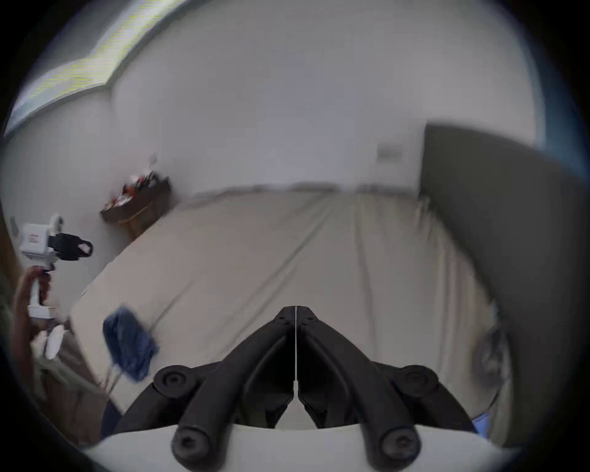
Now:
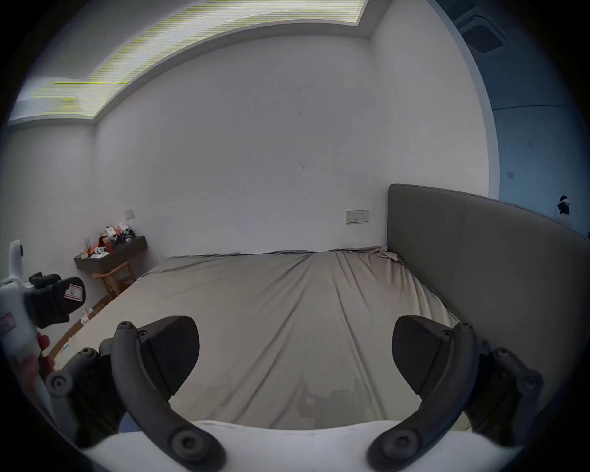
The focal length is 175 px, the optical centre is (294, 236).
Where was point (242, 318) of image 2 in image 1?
[253, 249]
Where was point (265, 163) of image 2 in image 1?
[288, 96]
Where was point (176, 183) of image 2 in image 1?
[196, 124]
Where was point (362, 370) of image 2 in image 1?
[370, 320]
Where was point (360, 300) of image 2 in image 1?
[381, 242]
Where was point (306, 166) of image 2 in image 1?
[332, 99]
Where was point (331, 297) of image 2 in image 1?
[350, 235]
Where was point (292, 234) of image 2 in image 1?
[317, 169]
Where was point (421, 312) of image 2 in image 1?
[445, 266]
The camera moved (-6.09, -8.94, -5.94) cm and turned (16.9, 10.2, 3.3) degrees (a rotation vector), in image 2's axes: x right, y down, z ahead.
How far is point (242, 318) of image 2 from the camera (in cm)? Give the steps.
Match in image 1: (253, 249)
Lens distortion: too large to triangulate
Depth by eye ~ 69.8 cm
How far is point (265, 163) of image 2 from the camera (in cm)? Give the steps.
Match in image 1: (288, 96)
Lens distortion: too large to triangulate
Depth by eye ~ 116.5 cm
